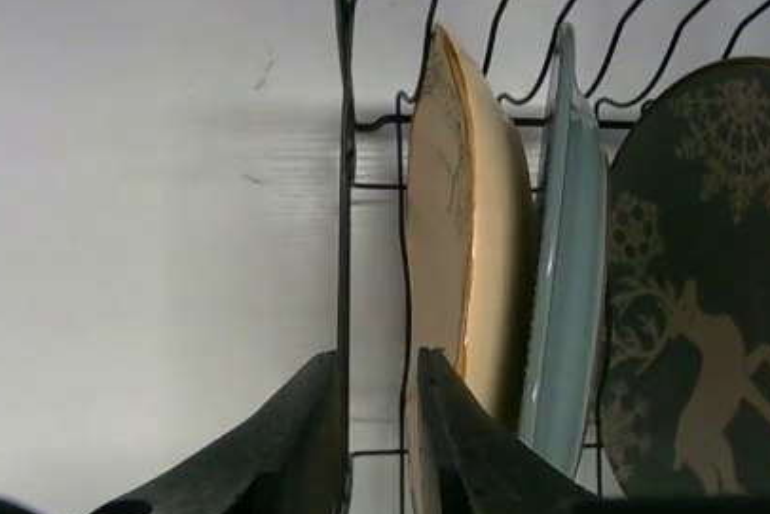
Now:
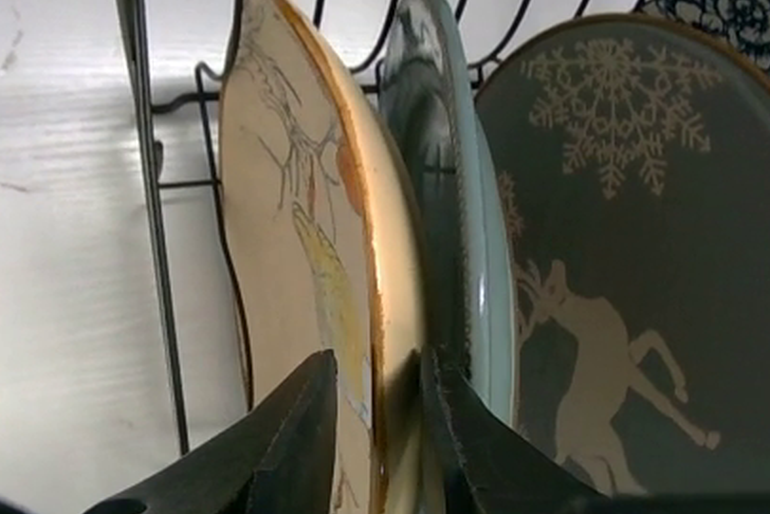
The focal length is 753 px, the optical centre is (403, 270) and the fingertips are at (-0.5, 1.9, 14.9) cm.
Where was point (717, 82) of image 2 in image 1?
out of view
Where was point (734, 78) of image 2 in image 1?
out of view
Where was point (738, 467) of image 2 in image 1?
out of view
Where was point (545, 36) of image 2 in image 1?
[690, 77]
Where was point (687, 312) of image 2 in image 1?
out of view
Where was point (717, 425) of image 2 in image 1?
out of view
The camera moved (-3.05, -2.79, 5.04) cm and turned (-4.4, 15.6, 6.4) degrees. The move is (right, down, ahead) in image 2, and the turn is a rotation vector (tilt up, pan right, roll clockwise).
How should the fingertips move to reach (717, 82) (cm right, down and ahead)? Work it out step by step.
In image 1: out of view, so can't triangulate
Estimated depth ≈ 22.2 cm
Right of the camera = (x - centre x) × depth / focal length = (717 - 403) × 22.2 / 753 = 9.3 cm
Down from the camera = (y - centre y) × depth / focal length = (82 - 270) × 22.2 / 753 = -5.5 cm
From the fingertips = (right, down, depth) - fingertips = (9.3, -5.5, 22.2) - (-0.5, 1.9, 14.9) = (9.8, -7.4, 7.3) cm
Is that point where the fingertips would close? no
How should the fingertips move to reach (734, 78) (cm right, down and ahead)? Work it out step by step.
In image 1: out of view, so can't triangulate
Estimated depth ≈ 21.5 cm
Right of the camera = (x - centre x) × depth / focal length = (734 - 403) × 21.5 / 753 = 9.5 cm
Down from the camera = (y - centre y) × depth / focal length = (78 - 270) × 21.5 / 753 = -5.5 cm
From the fingertips = (right, down, depth) - fingertips = (9.5, -5.5, 21.5) - (-0.5, 1.9, 14.9) = (10.0, -7.4, 6.6) cm
Is that point where the fingertips would close? no
